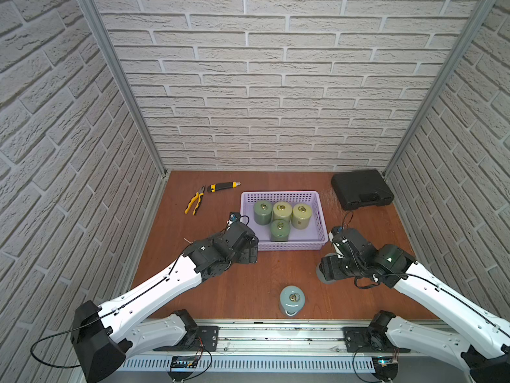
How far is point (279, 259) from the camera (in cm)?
93.3
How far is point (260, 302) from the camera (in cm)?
83.2
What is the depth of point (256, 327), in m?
0.790
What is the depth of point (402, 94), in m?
0.949
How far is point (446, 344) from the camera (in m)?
0.511
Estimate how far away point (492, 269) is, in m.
0.690
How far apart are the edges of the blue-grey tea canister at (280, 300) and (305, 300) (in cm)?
8.1
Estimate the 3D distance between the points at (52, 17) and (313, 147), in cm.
98.6
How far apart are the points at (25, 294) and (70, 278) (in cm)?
12.9
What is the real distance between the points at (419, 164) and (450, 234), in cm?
32.6
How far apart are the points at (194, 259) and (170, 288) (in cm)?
7.3
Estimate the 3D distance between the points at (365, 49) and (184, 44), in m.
0.624
